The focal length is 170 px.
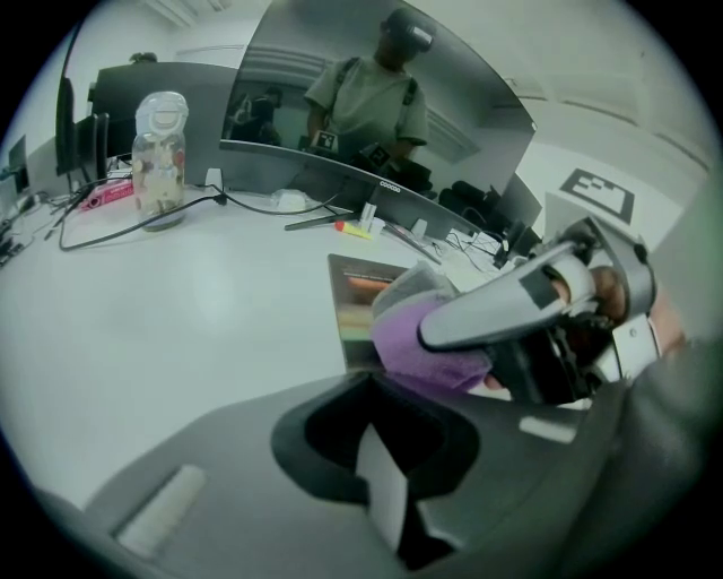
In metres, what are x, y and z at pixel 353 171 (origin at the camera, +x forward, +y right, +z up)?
(0.267, -0.020, 0.209)

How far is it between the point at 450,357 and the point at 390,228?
355 millimetres

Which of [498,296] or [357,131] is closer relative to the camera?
[498,296]

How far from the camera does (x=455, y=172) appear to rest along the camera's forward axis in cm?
30.0

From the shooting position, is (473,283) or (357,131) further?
(473,283)

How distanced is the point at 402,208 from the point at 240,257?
0.413 metres

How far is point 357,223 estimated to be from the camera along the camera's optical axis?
1.225ft

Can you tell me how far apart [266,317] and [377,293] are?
12.2 cm

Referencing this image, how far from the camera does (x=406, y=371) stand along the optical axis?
10.0 centimetres

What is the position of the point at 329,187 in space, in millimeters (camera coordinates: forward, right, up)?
(344, -78, 228)

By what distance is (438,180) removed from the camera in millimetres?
309

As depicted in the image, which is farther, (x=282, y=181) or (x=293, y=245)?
(x=282, y=181)

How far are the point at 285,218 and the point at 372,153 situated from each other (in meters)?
0.198

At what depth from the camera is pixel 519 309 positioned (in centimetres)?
6.6

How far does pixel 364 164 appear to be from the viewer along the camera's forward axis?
26.6 centimetres

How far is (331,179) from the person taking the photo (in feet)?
1.046

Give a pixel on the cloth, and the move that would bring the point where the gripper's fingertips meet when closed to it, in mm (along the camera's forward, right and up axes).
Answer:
(400,338), offset (-3, 15, 21)

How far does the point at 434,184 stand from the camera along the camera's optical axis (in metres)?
0.315
